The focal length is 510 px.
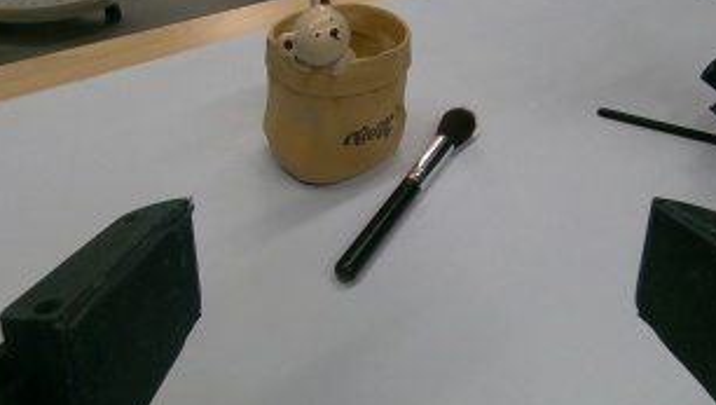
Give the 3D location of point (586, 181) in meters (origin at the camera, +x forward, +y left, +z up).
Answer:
(0.305, -0.139, 0.013)

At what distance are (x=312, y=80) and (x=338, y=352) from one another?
12.8 centimetres

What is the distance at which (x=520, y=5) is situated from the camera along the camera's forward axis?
488 millimetres

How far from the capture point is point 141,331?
3.00 inches

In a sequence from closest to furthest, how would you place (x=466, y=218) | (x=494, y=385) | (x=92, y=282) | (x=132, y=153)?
(x=92, y=282)
(x=494, y=385)
(x=466, y=218)
(x=132, y=153)

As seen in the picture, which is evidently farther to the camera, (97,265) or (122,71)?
(122,71)

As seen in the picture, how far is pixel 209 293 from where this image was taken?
0.241m

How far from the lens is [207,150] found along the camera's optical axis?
31.6cm

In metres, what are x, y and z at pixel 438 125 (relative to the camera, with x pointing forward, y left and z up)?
(0.325, -0.052, 0.050)

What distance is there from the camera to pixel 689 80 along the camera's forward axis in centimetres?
39.5

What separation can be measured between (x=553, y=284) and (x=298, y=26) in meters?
0.173

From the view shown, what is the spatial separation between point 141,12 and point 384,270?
73.57 inches

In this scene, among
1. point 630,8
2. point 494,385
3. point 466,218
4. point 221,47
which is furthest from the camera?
point 630,8

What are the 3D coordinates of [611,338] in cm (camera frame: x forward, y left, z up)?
(22.9, -11.5, -6.2)

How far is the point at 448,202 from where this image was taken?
0.289 m

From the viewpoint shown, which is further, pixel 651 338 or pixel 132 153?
pixel 132 153

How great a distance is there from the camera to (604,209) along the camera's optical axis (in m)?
0.289

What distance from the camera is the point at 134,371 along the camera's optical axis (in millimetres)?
75

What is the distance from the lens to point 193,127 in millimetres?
333

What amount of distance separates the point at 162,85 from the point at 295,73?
16.3 cm

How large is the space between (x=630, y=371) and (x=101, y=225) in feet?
0.870

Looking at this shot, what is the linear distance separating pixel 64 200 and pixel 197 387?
5.71 inches
